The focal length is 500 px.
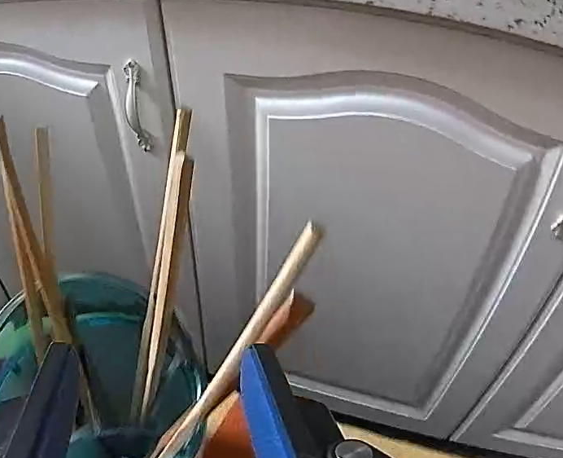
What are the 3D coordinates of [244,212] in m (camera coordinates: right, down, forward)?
(-0.041, -0.019, 0.564)

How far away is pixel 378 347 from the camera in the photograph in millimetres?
659

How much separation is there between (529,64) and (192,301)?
1.789 feet

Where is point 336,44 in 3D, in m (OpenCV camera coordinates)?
(0.051, -0.151, 0.398)

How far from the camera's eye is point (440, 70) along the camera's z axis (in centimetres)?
38.9

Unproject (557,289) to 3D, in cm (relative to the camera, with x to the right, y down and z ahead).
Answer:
(31.6, 6.4, 50.1)

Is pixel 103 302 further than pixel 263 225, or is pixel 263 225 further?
pixel 263 225

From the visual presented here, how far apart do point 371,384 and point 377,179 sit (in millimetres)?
370

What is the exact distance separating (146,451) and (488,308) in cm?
44.7

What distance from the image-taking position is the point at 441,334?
60.5 centimetres

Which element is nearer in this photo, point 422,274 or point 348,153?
point 348,153

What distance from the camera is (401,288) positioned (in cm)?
57.2

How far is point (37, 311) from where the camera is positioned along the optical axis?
0.775 feet

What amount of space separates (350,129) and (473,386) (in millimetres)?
428

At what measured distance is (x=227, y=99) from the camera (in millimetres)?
467

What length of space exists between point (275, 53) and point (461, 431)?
0.652 meters

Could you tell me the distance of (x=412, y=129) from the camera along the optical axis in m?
0.434

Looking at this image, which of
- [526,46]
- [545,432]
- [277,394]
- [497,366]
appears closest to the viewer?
[277,394]

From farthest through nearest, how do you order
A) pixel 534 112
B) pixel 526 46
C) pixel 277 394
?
pixel 534 112 > pixel 526 46 > pixel 277 394

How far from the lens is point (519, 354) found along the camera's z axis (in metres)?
0.586

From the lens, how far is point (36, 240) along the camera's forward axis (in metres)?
0.220

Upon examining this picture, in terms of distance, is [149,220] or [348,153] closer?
[348,153]

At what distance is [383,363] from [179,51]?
0.486m
